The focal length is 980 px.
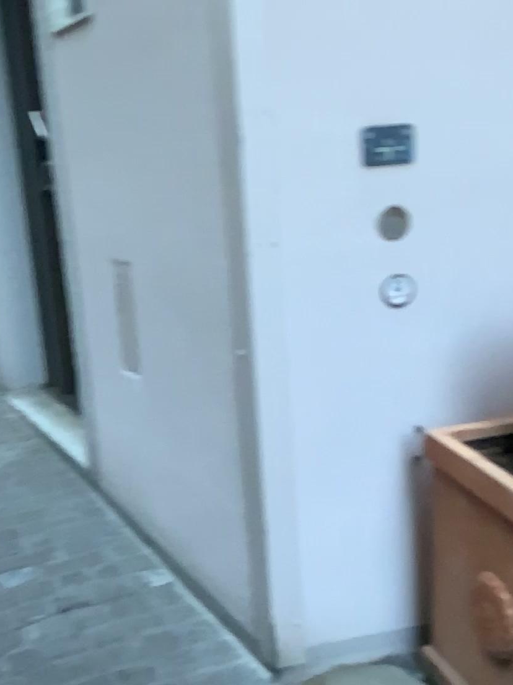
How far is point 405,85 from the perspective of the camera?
197 centimetres

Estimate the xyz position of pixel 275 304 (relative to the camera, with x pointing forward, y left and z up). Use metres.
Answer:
(1.96, -0.04, 0.07)

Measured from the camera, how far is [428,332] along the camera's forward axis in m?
2.07

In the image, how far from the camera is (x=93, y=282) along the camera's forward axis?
9.55ft

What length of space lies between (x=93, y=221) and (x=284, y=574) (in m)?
1.27

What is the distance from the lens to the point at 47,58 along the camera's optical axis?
2.79 m

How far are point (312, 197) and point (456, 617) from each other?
90 cm

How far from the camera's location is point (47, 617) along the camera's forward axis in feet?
8.07

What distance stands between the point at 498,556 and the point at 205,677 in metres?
0.75

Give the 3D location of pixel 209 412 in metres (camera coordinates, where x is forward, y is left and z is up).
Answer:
(2.23, 0.11, -0.16)

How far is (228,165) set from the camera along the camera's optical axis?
6.52ft

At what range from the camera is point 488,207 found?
2068 mm

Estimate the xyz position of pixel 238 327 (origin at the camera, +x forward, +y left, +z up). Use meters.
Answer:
(2.08, 0.04, 0.03)

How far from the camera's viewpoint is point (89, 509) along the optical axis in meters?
3.13

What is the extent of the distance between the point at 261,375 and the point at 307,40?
2.12ft

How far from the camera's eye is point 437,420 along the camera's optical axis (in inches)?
82.7
